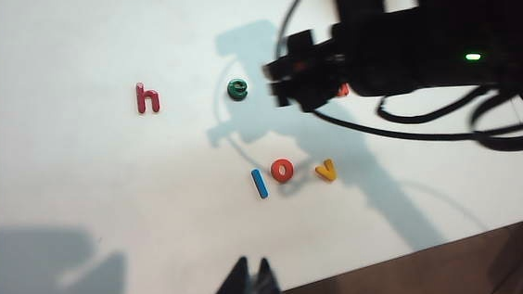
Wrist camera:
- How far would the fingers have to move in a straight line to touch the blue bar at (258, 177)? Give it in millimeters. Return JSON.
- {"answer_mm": 352}
